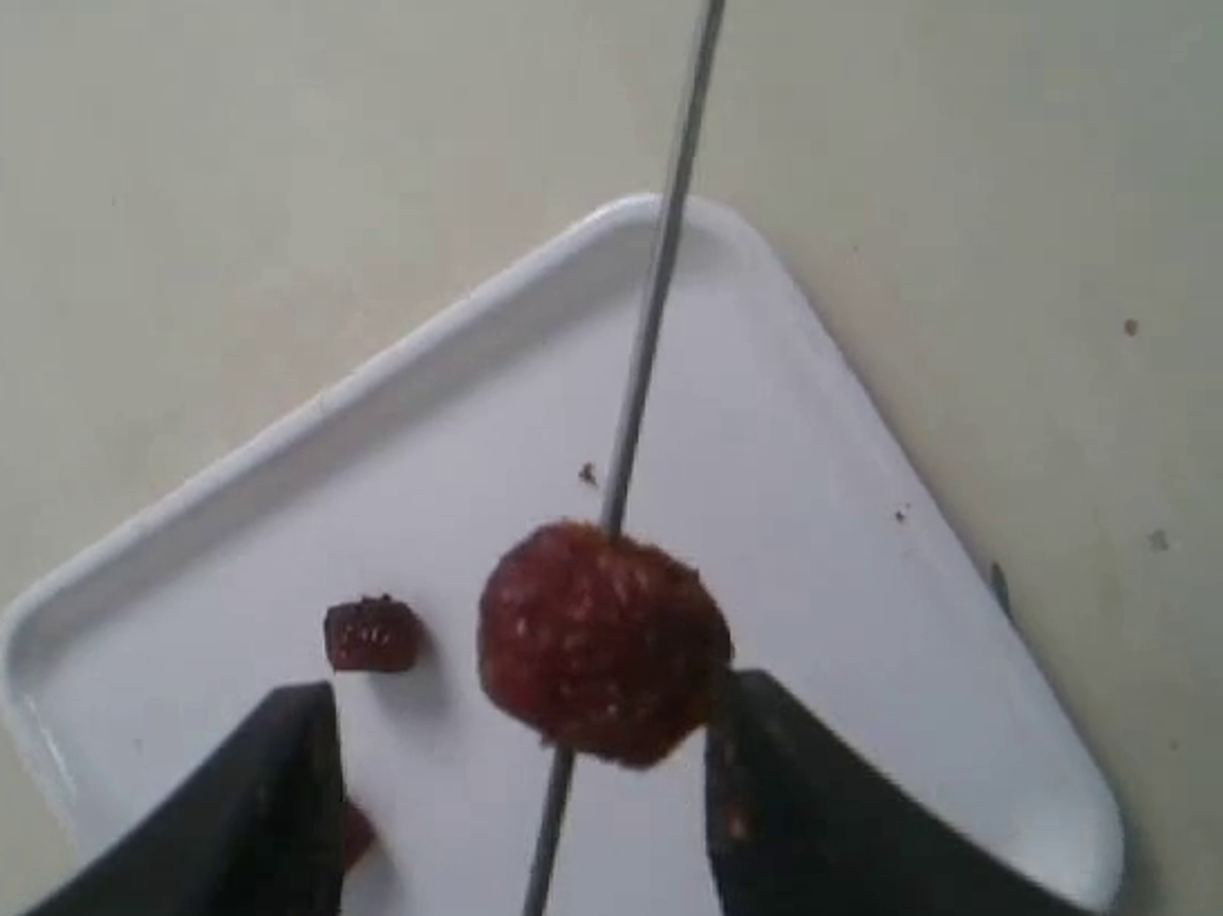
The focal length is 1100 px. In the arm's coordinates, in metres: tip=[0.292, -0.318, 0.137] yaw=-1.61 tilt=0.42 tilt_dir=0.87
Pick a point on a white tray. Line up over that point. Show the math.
White tray: pixel (399, 482)
Going straight down, the gripper lands at: (534, 740)
Gap right in the image ≈ -0.084 m
Gap up in the image ≈ 0.009 m
Image right, in the arm's axes = (cos(yaw), sin(yaw)) = (cos(-1.61), sin(-1.61)) = (-0.039, -0.999)
Image up, in the arm's axes = (-sin(yaw), cos(yaw)) = (0.999, -0.039)
Move = gap right × image right + gap up × image up = -0.084 × (-0.039, -0.999) + 0.009 × (0.999, -0.039) = (0.012, 0.084) m
New position = tip + move = (0.292, -0.318) + (0.012, 0.084) = (0.304, -0.234) m
Length of the move = √(0.012² + 0.084²) = 0.085 m
Lined up already (within 0.02 m)? 0.085 ≥ 0.02, so no
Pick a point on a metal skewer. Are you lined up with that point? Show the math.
Metal skewer: pixel (688, 133)
Going straight down, the gripper lands at: (534, 740)
Gap right in the image ≈ -0.010 m (measured in the arm's xy plane; from this camera angle, the point appears right of the landing spot)
Gap up in the image ≈ 0.095 m
Image right, in the arm's axes = (cos(yaw), sin(yaw)) = (cos(-1.61), sin(-1.61)) = (-0.039, -0.999)
Image up, in the arm's axes = (-sin(yaw), cos(yaw)) = (0.999, -0.039)
Move = gap right × image right + gap up × image up = -0.010 × (-0.039, -0.999) + 0.095 × (0.999, -0.039) = (0.095, 0.006) m
New position = tip + move = (0.292, -0.318) + (0.095, 0.006) = (0.387, -0.312) m
Length of the move = √(0.095² + 0.006²) = 0.095 m
Lined up (within 0.02 m)? 0.095 ≥ 0.02, so no
